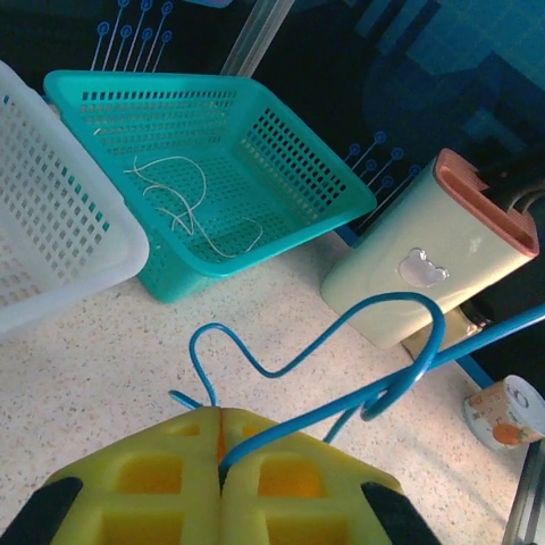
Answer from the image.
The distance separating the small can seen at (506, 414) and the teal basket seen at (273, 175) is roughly 422 millimetres.
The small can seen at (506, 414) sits 505 millimetres from the camera.
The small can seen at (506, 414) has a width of 94 millimetres.
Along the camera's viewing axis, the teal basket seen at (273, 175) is 649 millimetres out.
